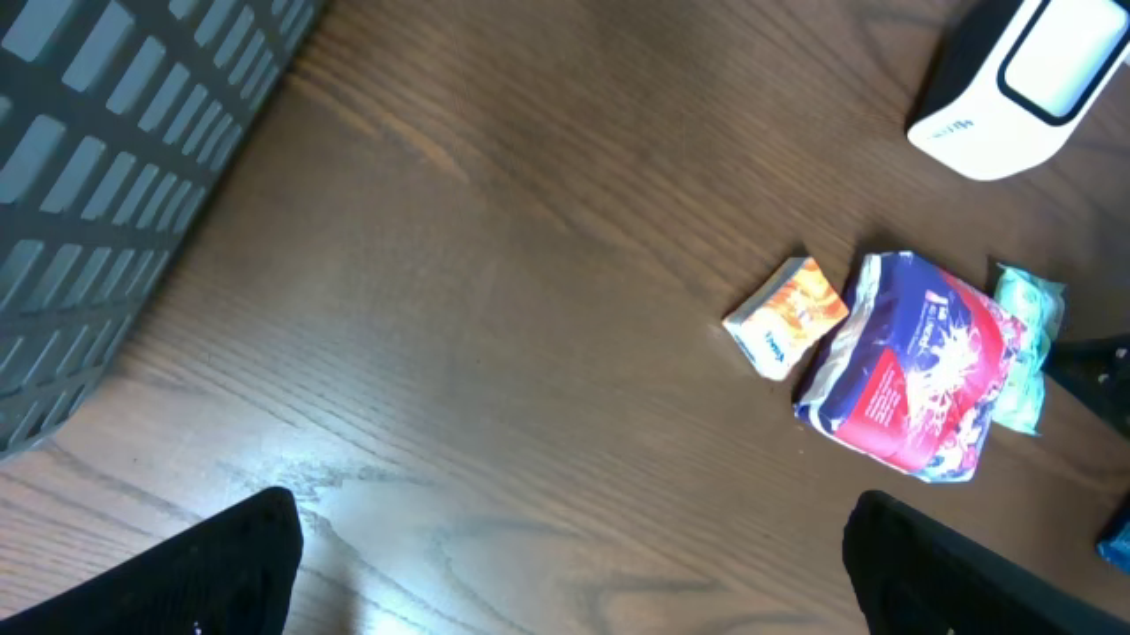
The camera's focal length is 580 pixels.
**Question:** Does the orange snack packet at <795, 309> stay within the width that fits between gripper fingers opened to 3 cm? (yes/no)
**Answer:** No.

**Question:** To get to the orange snack packet at <795, 309> in this view, which way must the pale green packet at <1030, 297> slide, left or right?
**Answer:** Left.

